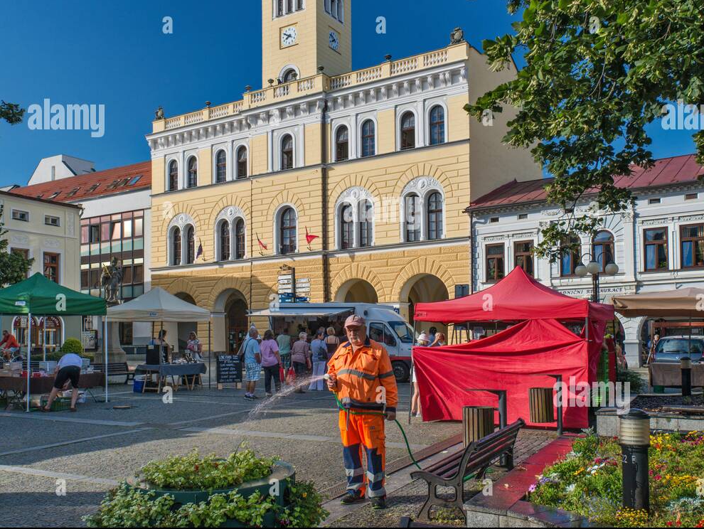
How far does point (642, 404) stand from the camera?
38.9 ft

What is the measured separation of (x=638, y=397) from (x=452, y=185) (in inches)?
821

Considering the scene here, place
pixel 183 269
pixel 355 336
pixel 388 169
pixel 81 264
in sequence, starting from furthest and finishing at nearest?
pixel 81 264, pixel 183 269, pixel 388 169, pixel 355 336

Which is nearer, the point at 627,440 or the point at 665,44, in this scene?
the point at 627,440

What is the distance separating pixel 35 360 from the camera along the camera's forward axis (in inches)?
1094

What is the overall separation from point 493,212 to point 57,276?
2657cm

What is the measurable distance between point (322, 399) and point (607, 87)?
10668mm

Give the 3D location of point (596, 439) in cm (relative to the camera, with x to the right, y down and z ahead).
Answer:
(314, 225, 887)

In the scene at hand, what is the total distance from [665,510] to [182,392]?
16.6 meters

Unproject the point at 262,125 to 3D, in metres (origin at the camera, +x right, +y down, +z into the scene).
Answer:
(-5.20, -8.06, 40.19)

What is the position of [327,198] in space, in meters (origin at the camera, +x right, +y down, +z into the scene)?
(-1.32, -3.62, 37.72)

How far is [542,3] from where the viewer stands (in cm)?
795

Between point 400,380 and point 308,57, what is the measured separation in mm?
22955

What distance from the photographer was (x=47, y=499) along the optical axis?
736 centimetres

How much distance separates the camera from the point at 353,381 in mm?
7084

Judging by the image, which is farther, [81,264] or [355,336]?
[81,264]

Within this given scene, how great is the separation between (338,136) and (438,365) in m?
26.5

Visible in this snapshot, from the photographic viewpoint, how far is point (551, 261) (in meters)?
11.8

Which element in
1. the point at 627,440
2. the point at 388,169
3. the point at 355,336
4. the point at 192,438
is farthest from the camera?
the point at 388,169

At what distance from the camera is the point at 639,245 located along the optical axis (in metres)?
28.4

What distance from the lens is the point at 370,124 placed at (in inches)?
1449

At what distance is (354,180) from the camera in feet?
121

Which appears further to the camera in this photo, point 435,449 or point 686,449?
point 435,449
